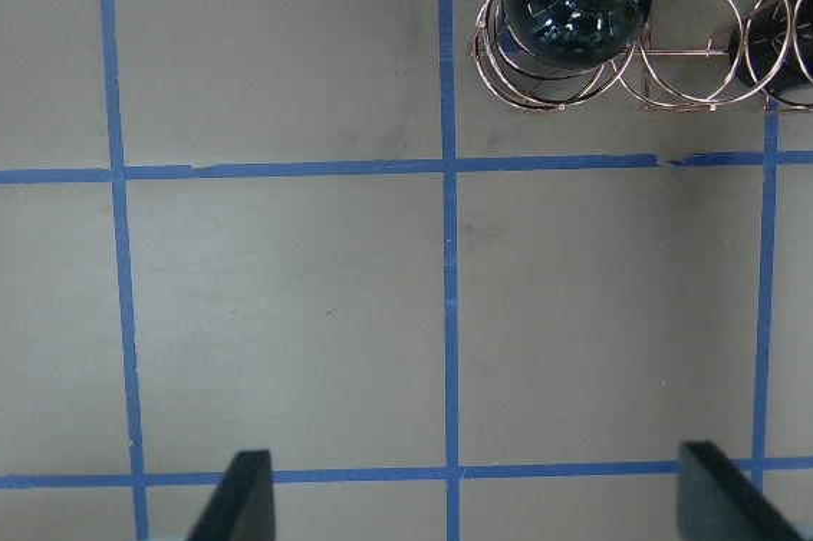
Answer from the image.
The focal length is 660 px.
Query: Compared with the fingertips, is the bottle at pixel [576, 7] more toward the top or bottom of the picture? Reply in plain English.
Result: The bottle at pixel [576, 7] is nearer the top of the picture than the fingertips.
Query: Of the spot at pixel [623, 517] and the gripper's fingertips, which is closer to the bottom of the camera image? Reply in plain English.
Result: The spot at pixel [623, 517] is nearer the bottom of the camera image than the gripper's fingertips.
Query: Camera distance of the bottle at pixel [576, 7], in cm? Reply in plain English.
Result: I'd estimate 29.9 cm.
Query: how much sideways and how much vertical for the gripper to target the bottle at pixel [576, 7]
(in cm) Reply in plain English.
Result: The offset is 5.8 cm to the right and 13.9 cm up.
